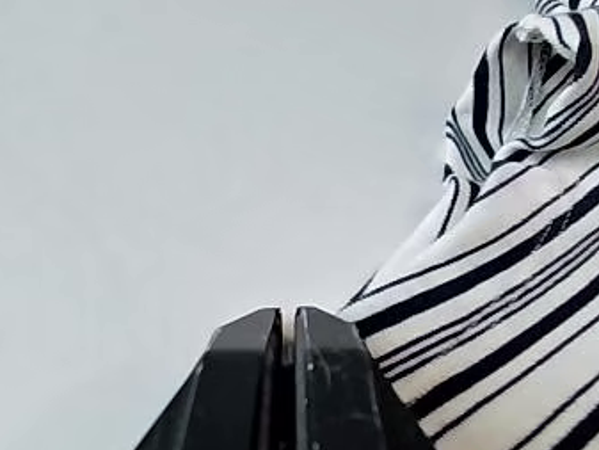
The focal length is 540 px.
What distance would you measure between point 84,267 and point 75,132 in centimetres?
3.2

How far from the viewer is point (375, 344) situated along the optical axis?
0.328ft

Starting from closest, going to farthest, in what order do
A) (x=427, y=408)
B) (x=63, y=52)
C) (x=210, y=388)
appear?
(x=210, y=388) < (x=427, y=408) < (x=63, y=52)

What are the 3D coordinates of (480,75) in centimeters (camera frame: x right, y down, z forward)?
(4.7, -3.8, 14.4)

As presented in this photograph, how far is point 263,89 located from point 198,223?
0.145ft

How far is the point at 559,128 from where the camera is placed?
0.456ft

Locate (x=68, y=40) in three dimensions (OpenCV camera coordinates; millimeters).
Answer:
(-53, -42, 133)

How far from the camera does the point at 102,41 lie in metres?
0.135

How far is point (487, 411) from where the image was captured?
0.328 ft

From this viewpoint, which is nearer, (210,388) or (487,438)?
(210,388)

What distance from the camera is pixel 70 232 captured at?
10.7 centimetres

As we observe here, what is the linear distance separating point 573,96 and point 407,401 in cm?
9.2

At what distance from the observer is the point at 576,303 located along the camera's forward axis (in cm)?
12.0

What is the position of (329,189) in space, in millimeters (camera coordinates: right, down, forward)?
(7, -8, 130)

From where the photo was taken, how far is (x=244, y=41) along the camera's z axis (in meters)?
0.150

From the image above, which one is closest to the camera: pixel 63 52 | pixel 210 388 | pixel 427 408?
pixel 210 388

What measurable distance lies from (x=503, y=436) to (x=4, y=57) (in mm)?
132

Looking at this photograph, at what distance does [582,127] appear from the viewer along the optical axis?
0.463 feet

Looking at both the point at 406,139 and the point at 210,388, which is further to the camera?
the point at 406,139

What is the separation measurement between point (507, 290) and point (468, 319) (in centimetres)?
1.3

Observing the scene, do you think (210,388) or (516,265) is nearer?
(210,388)

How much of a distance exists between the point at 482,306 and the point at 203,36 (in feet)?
0.317

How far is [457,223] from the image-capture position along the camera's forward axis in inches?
4.77
